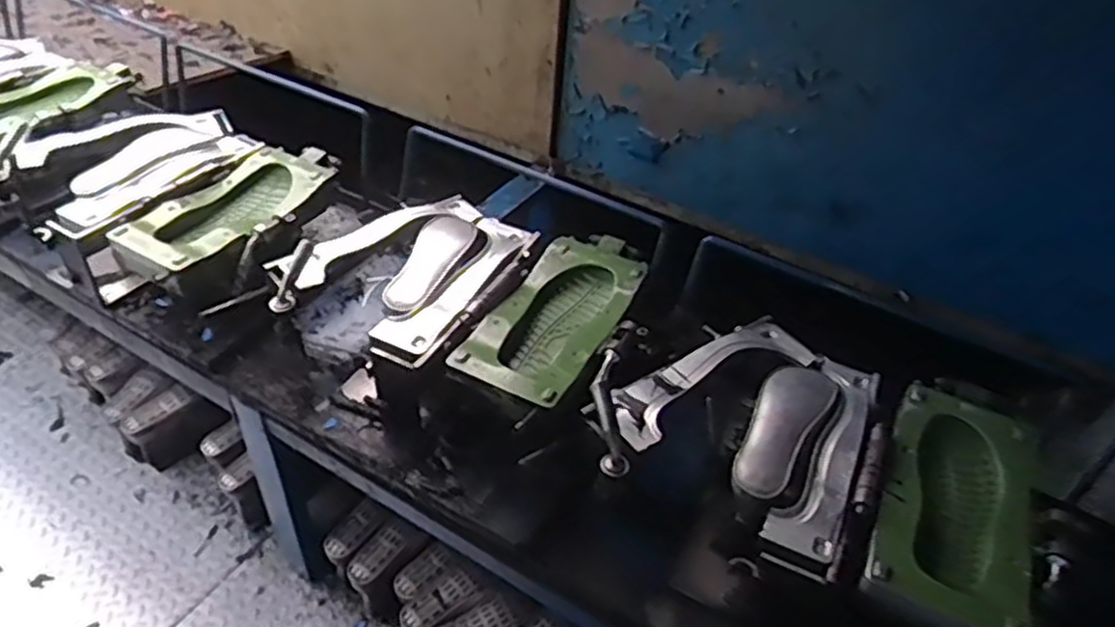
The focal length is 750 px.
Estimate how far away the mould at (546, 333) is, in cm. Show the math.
Edges: (624, 241), (492, 386)
Physical size: about 30.7 cm
Apparent size = sqrt((624 - 492)^2 + (386 - 241)^2) = 196 px
Depth = focal length * physical size / apparent size = 750 * 30.7 / 196 = 117.5 cm
